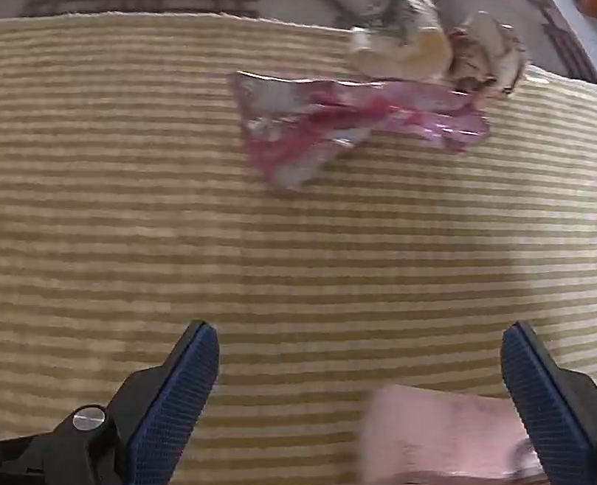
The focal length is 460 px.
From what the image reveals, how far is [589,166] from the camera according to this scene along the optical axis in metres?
0.309

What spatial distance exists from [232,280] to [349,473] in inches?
4.34

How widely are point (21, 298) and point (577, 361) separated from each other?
1.039 ft

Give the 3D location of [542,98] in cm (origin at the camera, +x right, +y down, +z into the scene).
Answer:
(20.5, -12.2, 33.3)

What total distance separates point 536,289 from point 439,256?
0.069 meters

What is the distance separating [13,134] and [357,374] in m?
0.246

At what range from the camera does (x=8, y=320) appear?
0.195 meters

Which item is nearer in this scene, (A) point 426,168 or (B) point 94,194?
(B) point 94,194

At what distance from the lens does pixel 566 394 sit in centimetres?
7.9

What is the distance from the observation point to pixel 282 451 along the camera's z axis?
0.640 feet

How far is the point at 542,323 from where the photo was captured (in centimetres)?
24.3

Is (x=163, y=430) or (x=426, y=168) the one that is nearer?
(x=163, y=430)

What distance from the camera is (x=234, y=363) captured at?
210 mm

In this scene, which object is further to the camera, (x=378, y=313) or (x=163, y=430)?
(x=378, y=313)

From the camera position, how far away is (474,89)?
0.288m

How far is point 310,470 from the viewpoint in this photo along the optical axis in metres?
0.193

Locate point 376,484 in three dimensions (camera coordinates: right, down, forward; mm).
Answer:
(30, 103, 171)

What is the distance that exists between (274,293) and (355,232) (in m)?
0.058

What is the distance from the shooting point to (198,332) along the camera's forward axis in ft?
0.371

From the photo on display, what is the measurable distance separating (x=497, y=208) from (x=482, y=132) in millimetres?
55

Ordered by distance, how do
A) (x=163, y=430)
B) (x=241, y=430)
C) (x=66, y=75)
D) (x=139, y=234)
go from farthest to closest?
1. (x=66, y=75)
2. (x=139, y=234)
3. (x=241, y=430)
4. (x=163, y=430)

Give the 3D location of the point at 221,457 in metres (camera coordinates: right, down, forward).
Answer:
(-0.038, 0.098, 0.189)

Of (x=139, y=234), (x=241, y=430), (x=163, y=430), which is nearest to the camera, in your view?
(x=163, y=430)
